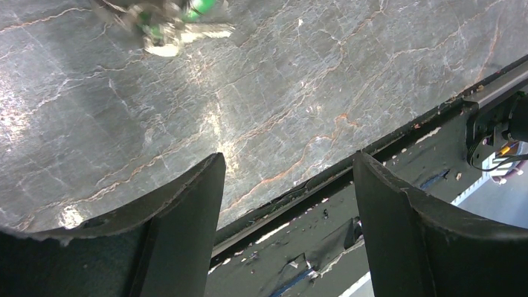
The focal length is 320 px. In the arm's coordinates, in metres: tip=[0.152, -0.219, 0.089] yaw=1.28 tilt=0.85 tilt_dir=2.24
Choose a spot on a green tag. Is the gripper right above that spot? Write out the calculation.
Green tag: at (199, 0)
Going straight down, the gripper lands at: (223, 125)
Offset right in the picture ~ -0.013 m
Offset up in the picture ~ 0.079 m
Picture right, in the arm's axes = (cos(yaw), sin(yaw)) = (cos(1.28), sin(1.28)) = (0.287, 0.958)
Picture up, in the arm's axes = (-sin(yaw), cos(yaw)) = (-0.958, 0.287)
Move = offset right * picture right + offset up * picture up = -0.013 * (0.287, 0.958) + 0.079 * (-0.958, 0.287) = (-0.079, 0.010) m
Target = tip + move = (0.152, -0.219) + (-0.079, 0.010) = (0.073, -0.209) m
Length of the move = sqrt((-0.079)**2 + 0.010**2) = 0.080 m
Lined up (within 0.02 m)? 0.080 >= 0.02, so no
